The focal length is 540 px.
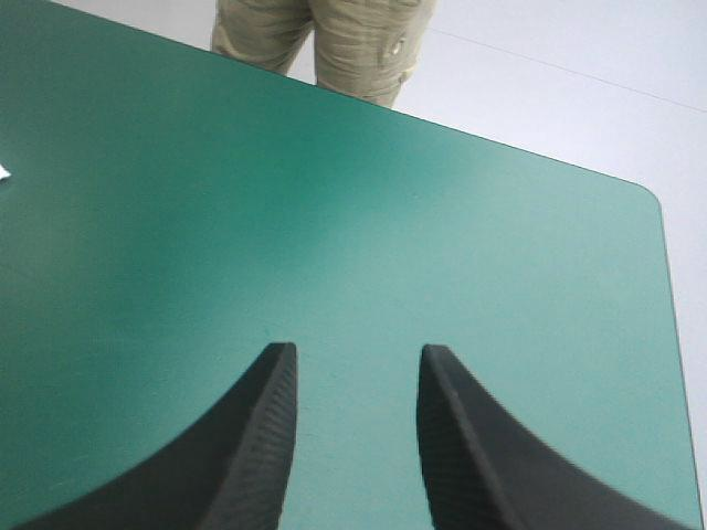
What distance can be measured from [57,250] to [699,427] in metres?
1.481

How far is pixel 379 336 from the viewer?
1.708 ft

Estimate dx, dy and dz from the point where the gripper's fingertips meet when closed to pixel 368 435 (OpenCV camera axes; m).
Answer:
(0.012, 0.133, 0.339)

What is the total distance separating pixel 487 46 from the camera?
7.422 feet

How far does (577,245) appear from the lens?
63.9 cm

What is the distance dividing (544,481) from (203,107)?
66.4 centimetres

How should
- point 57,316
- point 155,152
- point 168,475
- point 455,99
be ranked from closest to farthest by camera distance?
1. point 168,475
2. point 57,316
3. point 155,152
4. point 455,99

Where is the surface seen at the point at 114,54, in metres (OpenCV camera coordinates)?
(-0.303, -0.236, 0.702)

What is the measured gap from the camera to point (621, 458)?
0.488m

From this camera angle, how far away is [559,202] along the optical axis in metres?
0.679

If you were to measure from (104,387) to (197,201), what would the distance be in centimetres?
21.2

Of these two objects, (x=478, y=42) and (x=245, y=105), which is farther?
(x=478, y=42)

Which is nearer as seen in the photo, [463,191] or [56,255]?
[56,255]

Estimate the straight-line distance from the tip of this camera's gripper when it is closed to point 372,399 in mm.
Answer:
375

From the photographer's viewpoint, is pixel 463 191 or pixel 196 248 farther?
pixel 463 191

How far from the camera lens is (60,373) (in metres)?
0.449

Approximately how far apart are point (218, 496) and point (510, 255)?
0.581 m

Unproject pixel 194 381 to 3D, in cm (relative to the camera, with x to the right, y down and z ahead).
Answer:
(-13.3, 12.0, 46.3)

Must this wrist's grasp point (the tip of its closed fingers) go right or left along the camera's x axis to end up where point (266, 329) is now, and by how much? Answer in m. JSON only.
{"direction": "left", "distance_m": 0.080}

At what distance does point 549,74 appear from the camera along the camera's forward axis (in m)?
2.215

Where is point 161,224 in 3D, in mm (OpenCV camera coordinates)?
(-193, -15, 555)

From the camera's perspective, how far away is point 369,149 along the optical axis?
2.224 ft

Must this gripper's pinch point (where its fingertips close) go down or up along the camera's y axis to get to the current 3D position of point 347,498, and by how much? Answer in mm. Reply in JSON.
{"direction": "down", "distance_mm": 170}

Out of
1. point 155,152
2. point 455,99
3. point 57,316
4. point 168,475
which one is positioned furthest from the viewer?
point 455,99

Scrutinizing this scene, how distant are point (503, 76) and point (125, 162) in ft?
6.084

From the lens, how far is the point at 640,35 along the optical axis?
100.09 inches

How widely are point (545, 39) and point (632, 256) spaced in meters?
2.011
